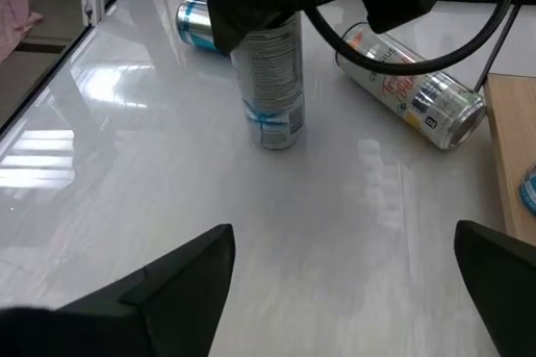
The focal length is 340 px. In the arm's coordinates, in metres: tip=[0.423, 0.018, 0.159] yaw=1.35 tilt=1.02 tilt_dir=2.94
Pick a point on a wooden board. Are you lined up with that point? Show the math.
Wooden board: pixel (534, 103)
Spot straight below the gripper: (331, 348)
Gap right in the image ≈ 0.187 m
Gap up in the image ≈ 0.190 m
Image right, in the arm's axes = (cos(yaw), sin(yaw)) = (cos(1.35), sin(1.35)) = (0.219, 0.976)
Image up, in the arm's axes = (-sin(yaw), cos(yaw)) = (-0.976, 0.219)
Move = gap right * image right + gap up * image up = 0.187 * (0.219, 0.976) + 0.190 * (-0.976, 0.219) = (-0.144, 0.224) m
Target = tip + move = (0.423, 0.018) + (-0.144, 0.224) = (0.279, 0.242) m
Length of the move = sqrt((-0.144)^2 + 0.224^2) = 0.266 m
Lined up (within 0.02 m)? 0.266 >= 0.02, so no
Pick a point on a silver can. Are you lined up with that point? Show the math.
Silver can: pixel (194, 21)
Spot straight below the gripper: (331, 348)
Gap right in the image ≈ -0.148 m
Gap up in the image ≈ 0.326 m
Image right, in the arm's axes = (cos(yaw), sin(yaw)) = (cos(1.35), sin(1.35)) = (0.219, 0.976)
Image up, in the arm's axes = (-sin(yaw), cos(yaw)) = (-0.976, 0.219)
Move = gap right * image right + gap up * image up = -0.148 * (0.219, 0.976) + 0.326 * (-0.976, 0.219) = (-0.351, -0.073) m
Target = tip + move = (0.423, 0.018) + (-0.351, -0.073) = (0.072, -0.055) m
Length of the move = sqrt((-0.351)^2 + (-0.073)^2) = 0.359 m
Lined up (within 0.02 m)? 0.359 >= 0.02, so no
